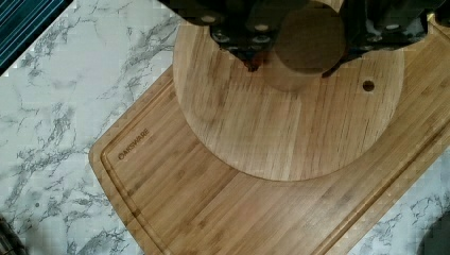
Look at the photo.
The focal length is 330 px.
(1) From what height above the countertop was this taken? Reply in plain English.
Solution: The lens's height over the countertop is 38.9 cm.
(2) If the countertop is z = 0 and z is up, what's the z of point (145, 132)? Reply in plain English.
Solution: Measured up from the countertop, point (145, 132) is at 1.9 cm.
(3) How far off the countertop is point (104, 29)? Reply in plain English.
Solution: Point (104, 29) is 0.0 cm above the countertop.
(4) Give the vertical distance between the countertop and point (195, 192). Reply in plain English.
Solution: Measured up from the countertop, point (195, 192) is at 1.8 cm.
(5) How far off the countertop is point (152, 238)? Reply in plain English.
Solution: Relative to the countertop, the height of point (152, 238) is 1.9 cm.
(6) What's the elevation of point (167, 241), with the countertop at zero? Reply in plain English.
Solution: Relative to the countertop, the height of point (167, 241) is 1.9 cm.
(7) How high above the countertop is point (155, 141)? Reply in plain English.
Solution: Measured up from the countertop, point (155, 141) is at 1.9 cm.
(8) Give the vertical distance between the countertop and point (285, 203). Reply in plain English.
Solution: Point (285, 203) is 1.6 cm above the countertop.
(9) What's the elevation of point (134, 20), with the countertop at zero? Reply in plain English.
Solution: Relative to the countertop, the height of point (134, 20) is 0.0 cm.
